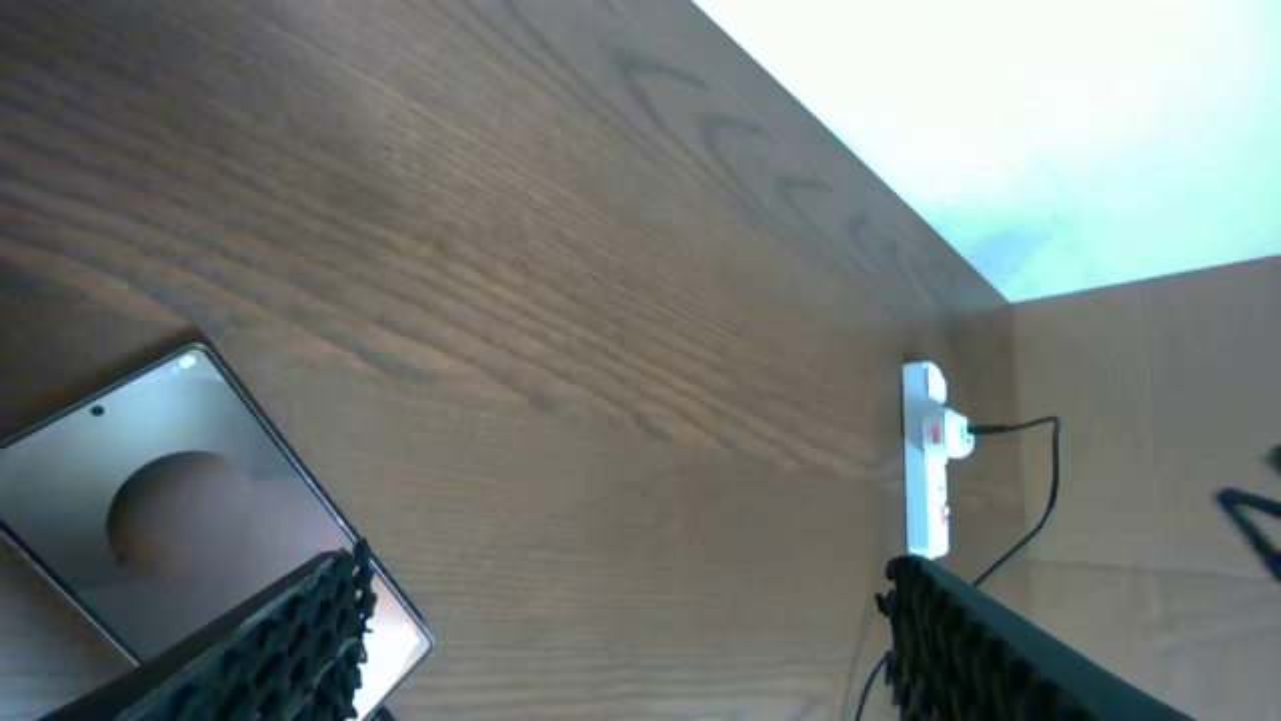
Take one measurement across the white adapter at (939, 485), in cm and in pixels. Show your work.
True size ~ 20.4 cm
Endpoints: (936, 365), (942, 555)
Apparent size = sqrt((942 - 936)**2 + (555 - 365)**2) = 190 px
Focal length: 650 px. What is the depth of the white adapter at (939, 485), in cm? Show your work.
Distance = focal length * true size / apparent size = 650 * 20.4 / 190 = 69.8 cm
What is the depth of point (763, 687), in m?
0.478
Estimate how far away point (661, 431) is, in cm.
43.0
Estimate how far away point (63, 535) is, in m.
0.208
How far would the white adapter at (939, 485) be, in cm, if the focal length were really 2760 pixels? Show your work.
Distance = focal length * true size / apparent size = 2760 * 20.4 / 190 = 296.3 cm
